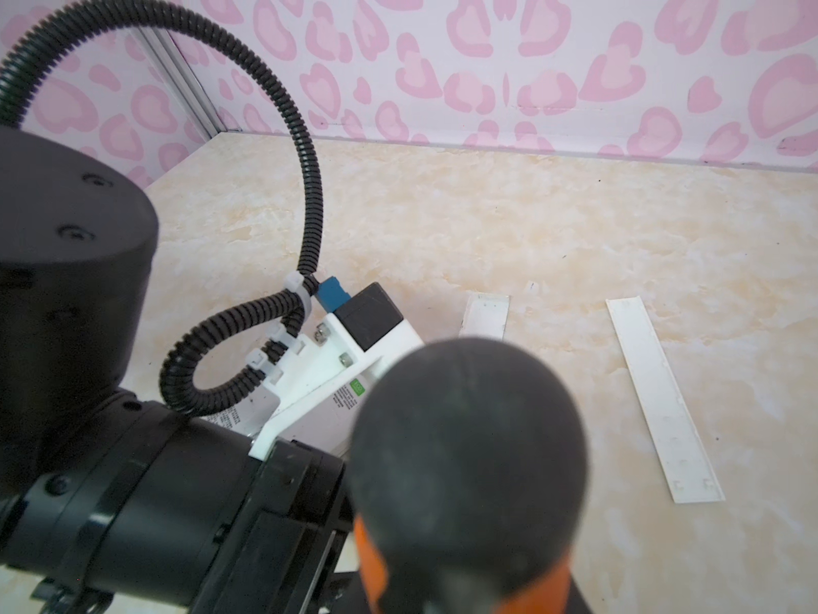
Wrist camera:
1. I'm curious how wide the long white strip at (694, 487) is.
Roughly 0.030 meters
